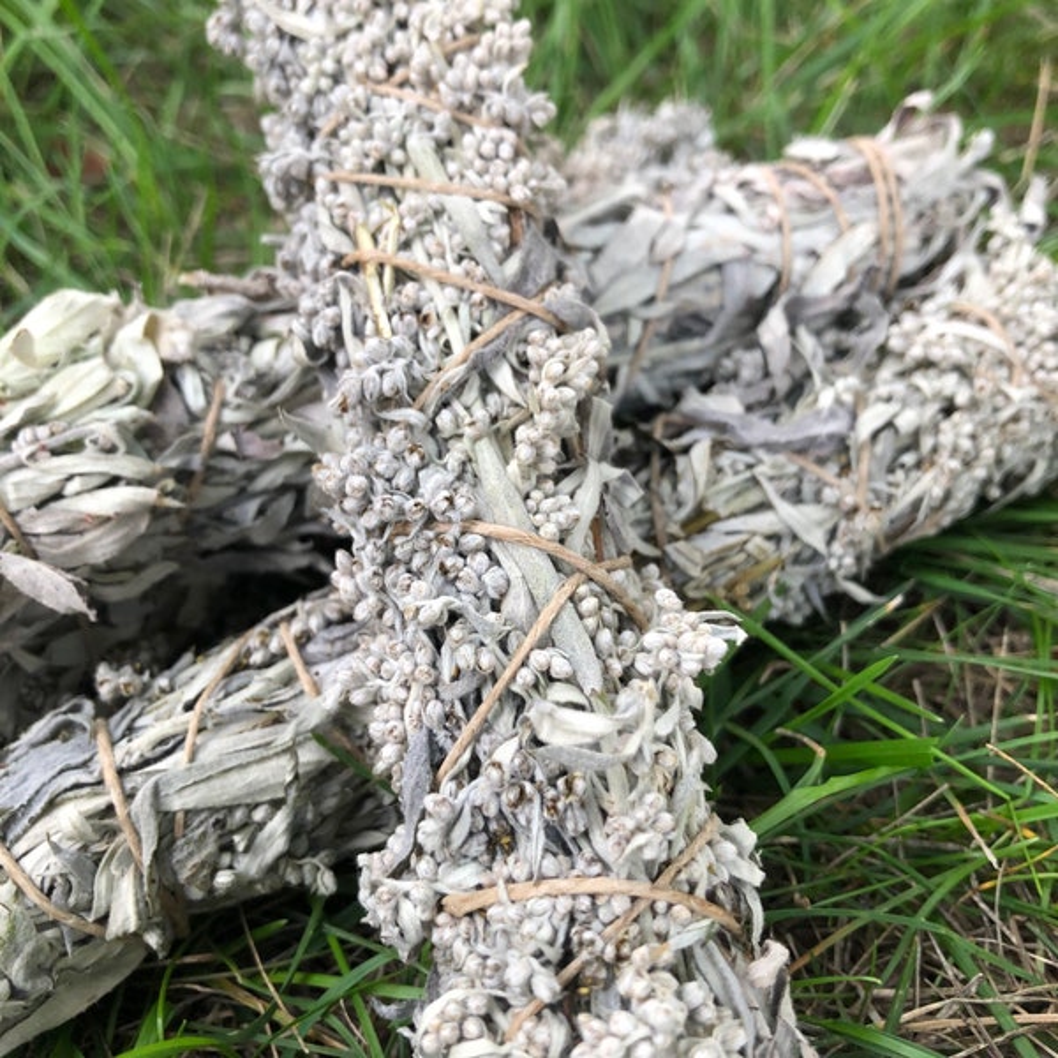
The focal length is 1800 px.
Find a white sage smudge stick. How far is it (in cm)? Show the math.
Position in the image: (757, 233)
Edges: (588, 275), (993, 177)
Size in pixels = sqrt((993 - 588)^2 + (275 - 177)^2) = 417 px
True size ≈ 6.5 cm
Distance from the camera = focal length * true size / size in pixels = 1800 * 6.5 / 417 = 28.1 cm
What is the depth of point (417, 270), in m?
0.24
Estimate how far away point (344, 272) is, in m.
0.24
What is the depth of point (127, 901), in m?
0.23
